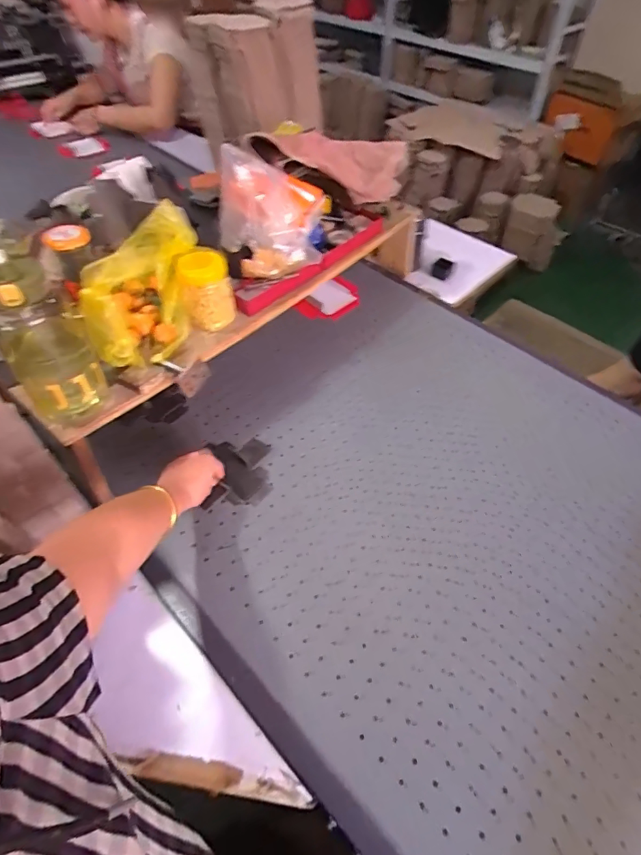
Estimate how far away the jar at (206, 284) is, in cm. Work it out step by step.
Opposite edges: (194, 248), (220, 330)
Actual size ≈ 14.1 cm
Size in pixels = √((220 - 194)² + (330 - 248)²) = 86 px
Focal length ≈ 460 px
Depth = focal length · actual size / size in pixels = 460 · 14.1 / 86 = 75.4 cm
